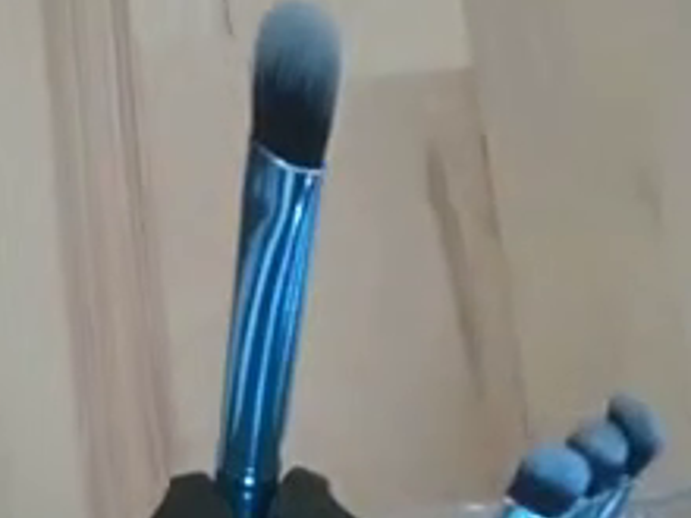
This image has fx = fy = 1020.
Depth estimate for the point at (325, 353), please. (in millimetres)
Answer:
259 millimetres
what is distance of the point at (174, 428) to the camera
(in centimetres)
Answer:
24 centimetres
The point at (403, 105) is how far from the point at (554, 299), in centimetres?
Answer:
6 centimetres
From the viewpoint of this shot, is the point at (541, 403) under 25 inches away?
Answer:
yes
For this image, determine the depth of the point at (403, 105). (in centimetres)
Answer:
28 centimetres
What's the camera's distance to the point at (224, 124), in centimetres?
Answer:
26 centimetres
